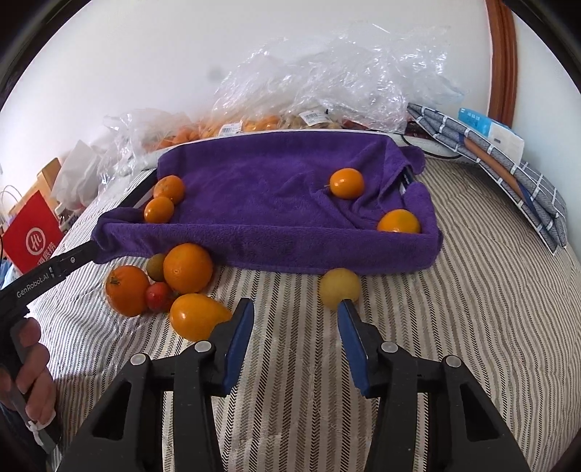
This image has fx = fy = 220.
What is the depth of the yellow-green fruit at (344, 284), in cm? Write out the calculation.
Actual span ≈ 2.7 cm
Edge pixels: (320, 296), (359, 277)
Span in the image = √((359 - 320)² + (296 - 277)²) = 43 px
Distance from the camera = focal length × actual span / span in the image = 220 × 2.7 / 43 = 13.8 cm
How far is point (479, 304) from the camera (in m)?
0.125
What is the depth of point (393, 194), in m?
0.202
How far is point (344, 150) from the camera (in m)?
0.273
